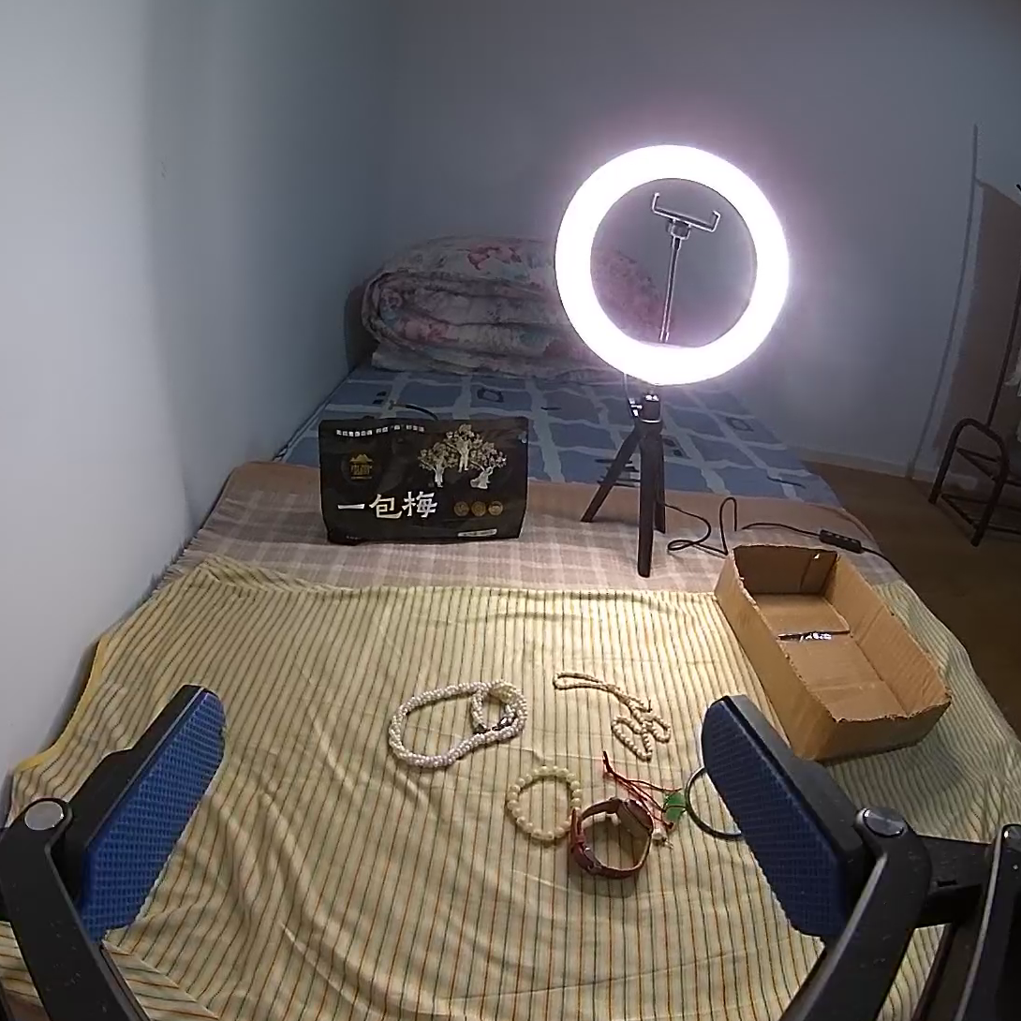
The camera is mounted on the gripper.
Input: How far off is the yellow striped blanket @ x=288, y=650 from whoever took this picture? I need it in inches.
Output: 19.5
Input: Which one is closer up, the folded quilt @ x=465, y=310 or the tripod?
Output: tripod
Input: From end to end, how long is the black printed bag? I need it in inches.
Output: 9.3
